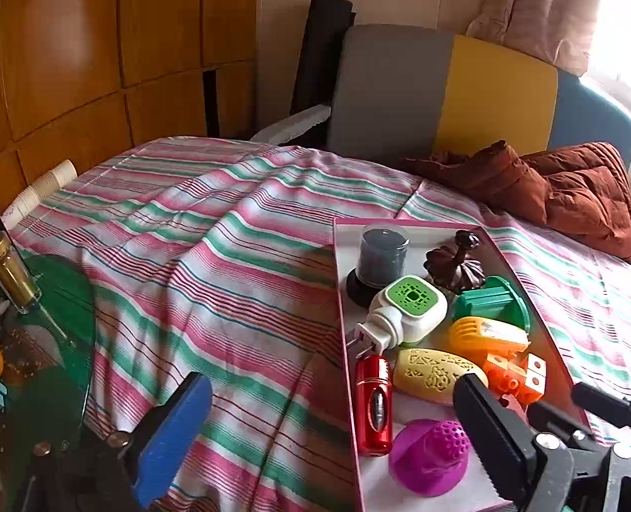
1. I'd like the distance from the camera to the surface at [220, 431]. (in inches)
7.1 inches.
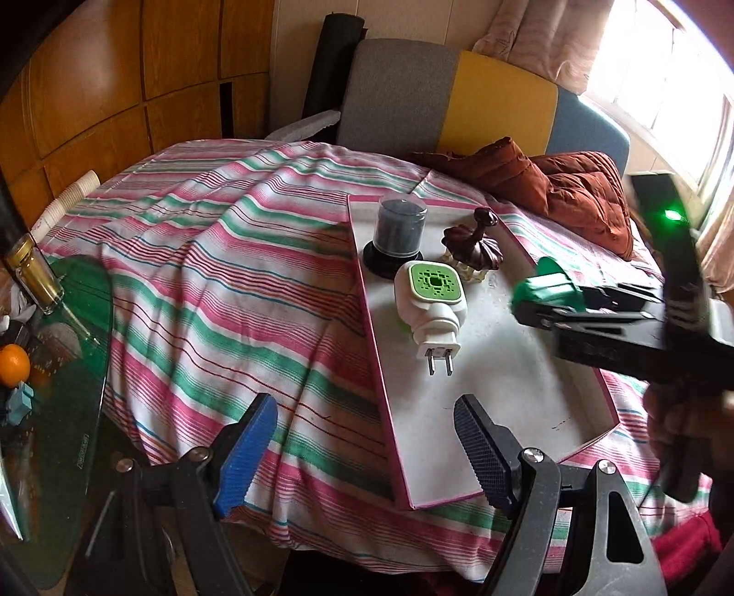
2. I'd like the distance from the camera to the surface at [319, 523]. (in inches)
5.3 inches.
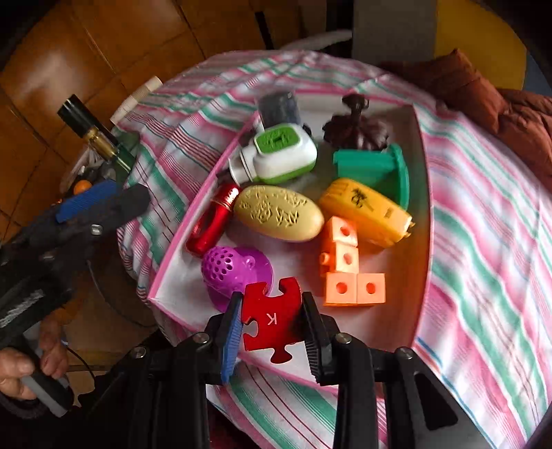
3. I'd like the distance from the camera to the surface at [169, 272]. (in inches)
6.5 inches.
